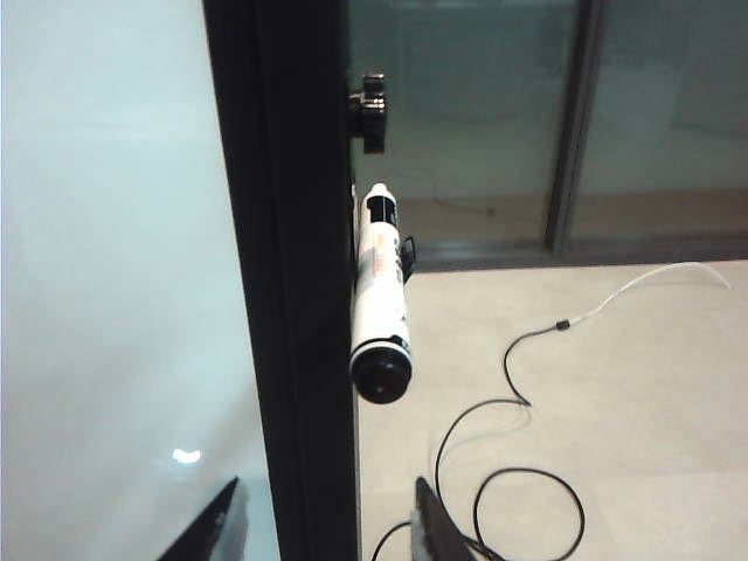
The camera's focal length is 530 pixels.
Question: How far is the black knob @ (368, 111) from the fingertips, broken down into sideways, up-down and forward-back in centimetres? Leave out the unit. Use signs: + is right and up and forward.
Answer: [0.4, 4.5, 8.6]

Question: To get my fingers lined up with the marker pen @ (381, 292), which way and how far do I move sideways in centimetres? Leave out the unit. Count right as positive.
Answer: 0.8

Question: how far do the fingers have to go forward to get to the marker pen @ (381, 292)
Answer in centimetres. Leave out the unit.
Answer: 6.5

